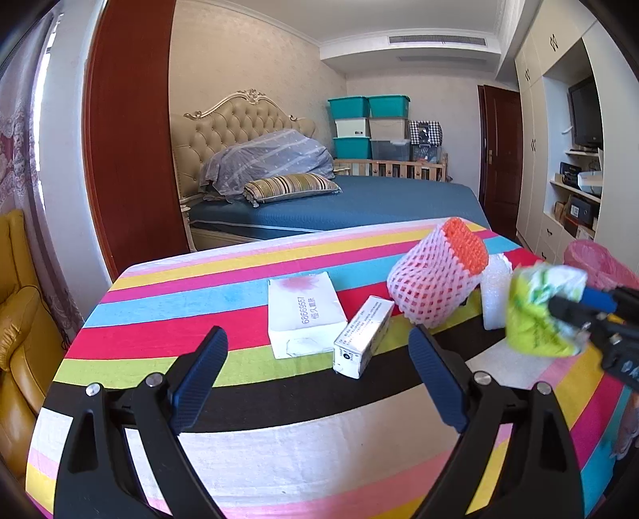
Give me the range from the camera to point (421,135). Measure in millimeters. ~2779 mm
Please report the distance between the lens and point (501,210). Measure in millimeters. ~3038 mm
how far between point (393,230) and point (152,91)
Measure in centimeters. ~74.4 cm
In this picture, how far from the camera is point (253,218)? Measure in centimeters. ~135.7 cm
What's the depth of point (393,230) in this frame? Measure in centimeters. ~48.2 cm
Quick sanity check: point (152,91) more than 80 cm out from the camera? no
